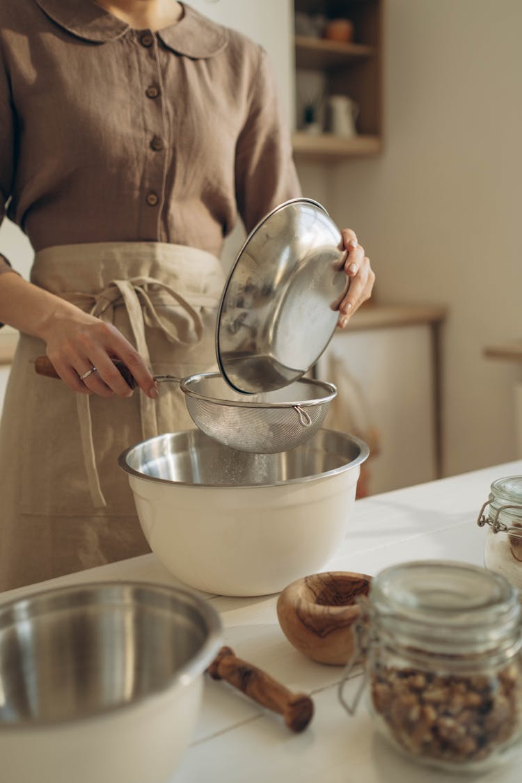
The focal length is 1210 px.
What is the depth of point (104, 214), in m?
1.602
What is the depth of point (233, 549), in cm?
119.6
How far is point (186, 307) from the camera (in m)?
1.612
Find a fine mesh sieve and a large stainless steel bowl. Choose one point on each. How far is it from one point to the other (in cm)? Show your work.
Fine mesh sieve: pixel (244, 410), depth ~ 131.3 cm
Large stainless steel bowl: pixel (244, 509), depth ~ 118.0 cm
Offset in the image plane ~ 9.4 cm
Depth offset = 131.3 - 118.0 = 13.3 cm
Straight-line distance = sqrt(offset in the image plane**2 + depth offset**2) = sqrt(9.4**2 + 13.3**2) = 16.3 cm
